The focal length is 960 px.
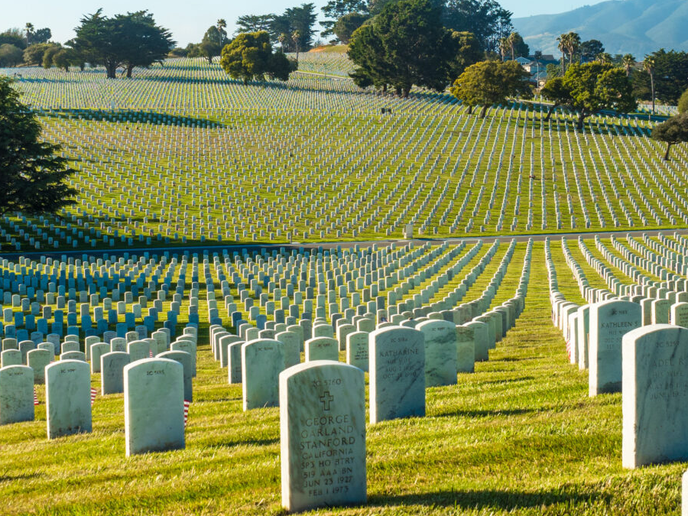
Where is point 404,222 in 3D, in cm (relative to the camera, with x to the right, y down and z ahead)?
(356, -214, 5644)

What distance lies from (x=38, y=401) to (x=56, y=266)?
23.4 meters

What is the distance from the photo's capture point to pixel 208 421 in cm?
1161

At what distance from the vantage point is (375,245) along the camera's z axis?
48.3 m

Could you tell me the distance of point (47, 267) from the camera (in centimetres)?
3693

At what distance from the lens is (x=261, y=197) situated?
6252 centimetres

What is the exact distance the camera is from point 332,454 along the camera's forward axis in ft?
23.1

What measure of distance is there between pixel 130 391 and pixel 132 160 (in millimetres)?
67497

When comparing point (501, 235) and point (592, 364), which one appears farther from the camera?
point (501, 235)

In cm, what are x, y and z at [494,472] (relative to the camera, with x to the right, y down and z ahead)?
(116, 164, 742)

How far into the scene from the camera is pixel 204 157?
3025 inches

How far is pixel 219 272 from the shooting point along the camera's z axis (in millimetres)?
35578

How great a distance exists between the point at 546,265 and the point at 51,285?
17434mm

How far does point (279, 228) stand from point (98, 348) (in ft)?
124

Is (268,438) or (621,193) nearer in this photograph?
(268,438)

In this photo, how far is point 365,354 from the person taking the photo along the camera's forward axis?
1339 cm

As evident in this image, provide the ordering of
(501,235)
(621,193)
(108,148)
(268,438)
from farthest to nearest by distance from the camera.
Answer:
1. (108,148)
2. (621,193)
3. (501,235)
4. (268,438)

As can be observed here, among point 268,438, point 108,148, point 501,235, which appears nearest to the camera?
point 268,438

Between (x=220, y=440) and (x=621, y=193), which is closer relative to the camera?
(x=220, y=440)

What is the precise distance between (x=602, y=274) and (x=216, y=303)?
44.4 feet

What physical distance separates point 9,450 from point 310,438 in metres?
5.19

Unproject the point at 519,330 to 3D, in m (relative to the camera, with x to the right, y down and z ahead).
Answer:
(3.78, 1.56, 20.58)

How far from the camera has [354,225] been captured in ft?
180
